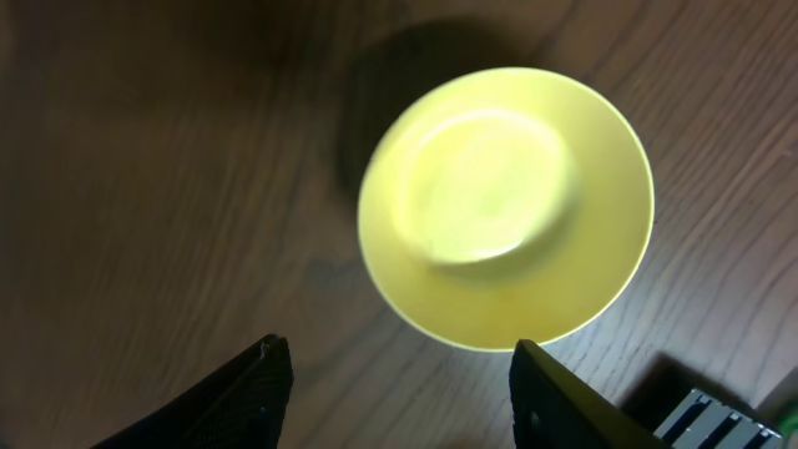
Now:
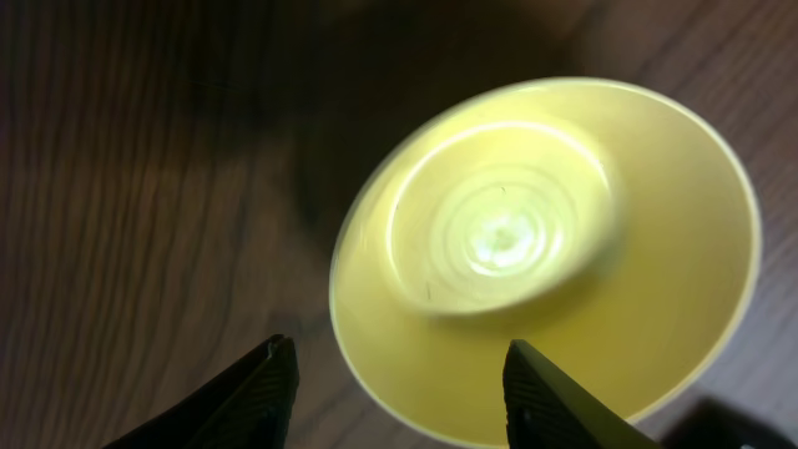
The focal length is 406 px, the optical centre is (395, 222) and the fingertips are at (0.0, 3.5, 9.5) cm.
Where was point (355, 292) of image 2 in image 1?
[376, 244]
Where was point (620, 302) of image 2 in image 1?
[577, 249]
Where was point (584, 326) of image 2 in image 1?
[553, 270]
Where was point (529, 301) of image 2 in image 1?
[512, 252]
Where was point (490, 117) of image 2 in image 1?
[474, 104]
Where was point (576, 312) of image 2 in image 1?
[548, 260]
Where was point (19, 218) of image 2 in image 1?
[141, 174]
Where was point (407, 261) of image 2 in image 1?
[416, 222]
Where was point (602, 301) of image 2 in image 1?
[566, 250]
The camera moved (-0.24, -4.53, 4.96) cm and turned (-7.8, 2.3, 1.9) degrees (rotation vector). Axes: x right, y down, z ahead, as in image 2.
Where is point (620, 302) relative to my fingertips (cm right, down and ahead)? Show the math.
Match in image 1: (577, 249)
Lens distortion: small
Without the rotation = (577, 249) rotated by (7.8, -2.3, -1.9) degrees = (558, 188)
Disparity in y = 188 - 302 = -114 px
Pixels from centre = 188 - 222 = -34 px
Depth = (focal length * move down - pixels from centre * move ahead) / disparity = (406 * (-4.53) - (-34) * 4.96) / (-114) = (-1839.18 - (-168.64)) / (-114) = -1670.54 / (-114) = 14.7 cm
Right of the camera = (x - centre x) * depth / focal length = (620 - 395) * 14.7 / 406 = 8.1 cm
Down from the camera = (y - centre y) * depth / focal length = (302 - 222) * 14.7 / 406 = 2.9 cm
Offset = (right, down, depth) - fingertips = (8.1, 2.9, 14.7) - (0.0, 3.5, 9.5) = (8.1, -0.6, 5.2) cm
Would the fingertips close on that exact spot? no
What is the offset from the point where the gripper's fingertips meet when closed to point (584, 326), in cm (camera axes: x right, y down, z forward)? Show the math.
Match in image 1: (553, 270)
Lens distortion: small
Without the rotation = (553, 270) rotated by (7.8, -2.3, -1.9) degrees = (534, 209)
Disparity in y = 209 - 326 = -117 px
Pixels from centre = 209 - 222 = -13 px
Depth = (focal length * move down - pixels from centre * move ahead) / disparity = (406 * (-4.53) - (-13) * 4.96) / (-117) = (-1839.18 - (-64.48)) / (-117) = -1774.7 / (-117) = 15.2 cm
Right of the camera = (x - centre x) * depth / focal length = (584 - 395) * 15.2 / 406 = 7.1 cm
Down from the camera = (y - centre y) * depth / focal length = (326 - 222) * 15.2 / 406 = 3.9 cm
Offset = (right, down, depth) - fingertips = (7.1, 3.9, 15.2) - (0.0, 3.5, 9.5) = (7.1, 0.4, 5.7) cm
Would the fingertips close on that exact spot? no
